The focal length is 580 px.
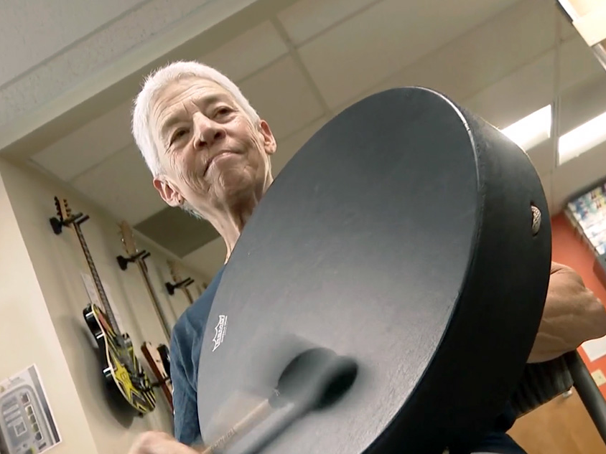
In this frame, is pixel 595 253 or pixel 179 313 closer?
pixel 179 313

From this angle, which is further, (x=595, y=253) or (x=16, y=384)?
(x=595, y=253)

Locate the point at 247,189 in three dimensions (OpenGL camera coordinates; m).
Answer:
(-0.09, 0.06, -0.94)

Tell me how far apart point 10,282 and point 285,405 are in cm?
168

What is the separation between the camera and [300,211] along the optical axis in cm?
56

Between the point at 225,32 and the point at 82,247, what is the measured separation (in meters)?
0.96

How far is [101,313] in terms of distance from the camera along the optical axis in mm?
1967

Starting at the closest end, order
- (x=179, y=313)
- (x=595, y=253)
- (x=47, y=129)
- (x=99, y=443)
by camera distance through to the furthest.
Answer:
1. (x=99, y=443)
2. (x=47, y=129)
3. (x=179, y=313)
4. (x=595, y=253)

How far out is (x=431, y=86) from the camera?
2644 mm

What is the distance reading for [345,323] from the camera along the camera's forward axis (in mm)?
449

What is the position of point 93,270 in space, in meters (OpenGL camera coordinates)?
(-0.79, -0.16, -2.17)

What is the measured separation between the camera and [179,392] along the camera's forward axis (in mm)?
853

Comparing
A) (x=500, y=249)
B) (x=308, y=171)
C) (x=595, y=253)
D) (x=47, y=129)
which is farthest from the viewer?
(x=595, y=253)

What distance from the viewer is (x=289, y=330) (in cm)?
49

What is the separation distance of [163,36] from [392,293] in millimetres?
1791

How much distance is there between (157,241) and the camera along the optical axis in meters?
3.01

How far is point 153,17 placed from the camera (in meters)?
1.89

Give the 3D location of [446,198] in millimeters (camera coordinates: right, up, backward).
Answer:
(99, 20, -402)

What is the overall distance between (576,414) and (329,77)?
7.79ft

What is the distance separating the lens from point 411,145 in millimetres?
448

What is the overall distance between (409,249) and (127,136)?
6.62ft

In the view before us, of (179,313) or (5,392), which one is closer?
(5,392)

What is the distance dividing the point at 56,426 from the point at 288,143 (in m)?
1.53
